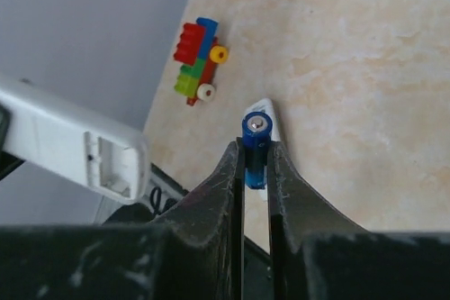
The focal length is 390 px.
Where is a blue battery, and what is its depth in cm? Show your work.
Pixel: (256, 122)
Opposite edges: (257, 112), (257, 188)
Apparent size = 188 − 112 = 76 px
Actual size ≈ 2.8 cm
Depth = focal length × actual size / apparent size = 390 × 2.8 / 76 = 14.4 cm
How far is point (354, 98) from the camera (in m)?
0.47
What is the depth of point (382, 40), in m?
0.46
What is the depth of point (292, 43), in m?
0.55
